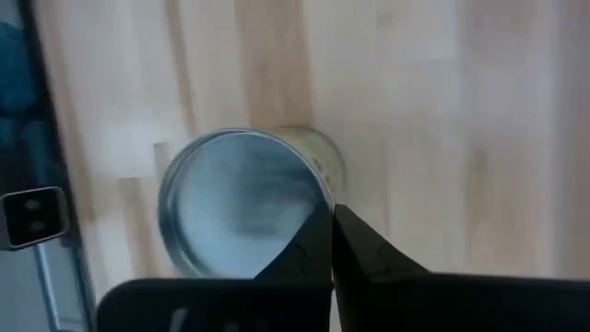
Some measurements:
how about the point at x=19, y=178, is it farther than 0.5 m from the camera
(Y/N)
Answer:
N
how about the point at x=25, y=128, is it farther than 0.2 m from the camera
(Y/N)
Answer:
Y
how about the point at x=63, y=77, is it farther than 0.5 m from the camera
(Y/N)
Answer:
N
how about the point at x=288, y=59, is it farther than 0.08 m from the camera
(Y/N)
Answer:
Y
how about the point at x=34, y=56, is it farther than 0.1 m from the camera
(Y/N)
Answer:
Y
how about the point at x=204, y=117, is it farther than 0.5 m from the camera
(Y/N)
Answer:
N
